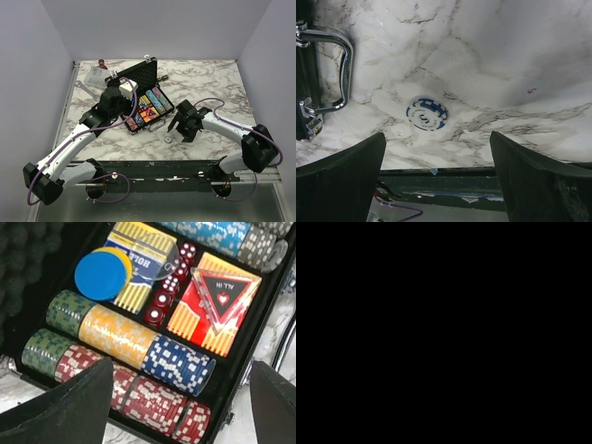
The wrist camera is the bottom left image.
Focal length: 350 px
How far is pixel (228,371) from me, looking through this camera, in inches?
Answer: 13.2 inches.
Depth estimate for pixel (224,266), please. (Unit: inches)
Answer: 14.0 inches from the camera.
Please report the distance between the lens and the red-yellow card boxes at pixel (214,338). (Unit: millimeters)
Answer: Around 343 millimeters.
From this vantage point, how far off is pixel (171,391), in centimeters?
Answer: 33.2 centimeters from the camera.
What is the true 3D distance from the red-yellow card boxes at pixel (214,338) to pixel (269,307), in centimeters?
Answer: Straight line: 6.3 centimeters.
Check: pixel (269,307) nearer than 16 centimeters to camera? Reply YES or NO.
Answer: NO.
